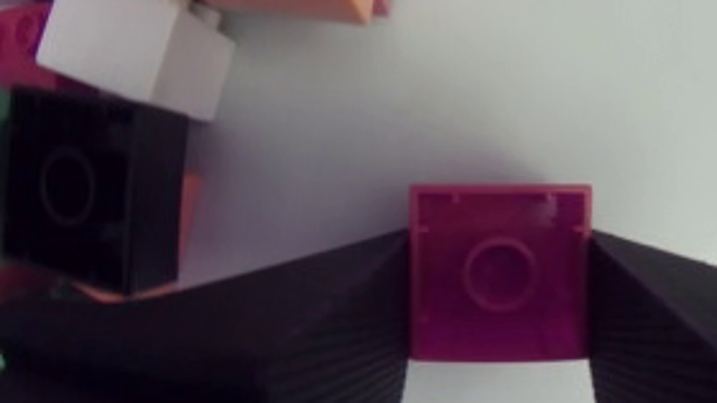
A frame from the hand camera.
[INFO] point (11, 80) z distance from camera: 11.8 centimeters
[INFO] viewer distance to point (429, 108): 12.3 centimeters
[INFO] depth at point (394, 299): 8.8 centimeters
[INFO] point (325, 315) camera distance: 6.1 centimeters
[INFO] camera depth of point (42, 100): 9.4 centimeters
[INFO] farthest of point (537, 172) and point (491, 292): point (537, 172)
